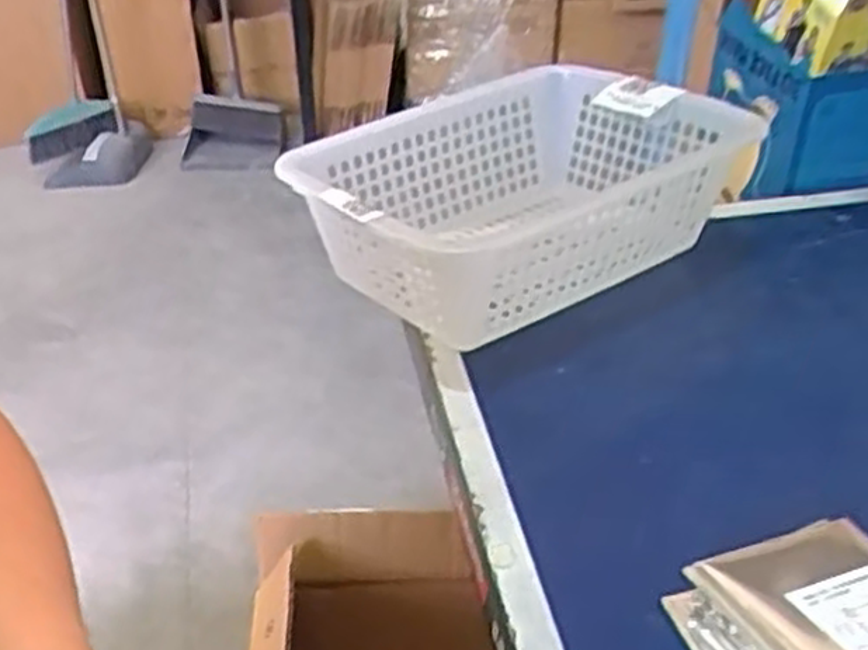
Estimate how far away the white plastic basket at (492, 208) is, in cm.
63.9
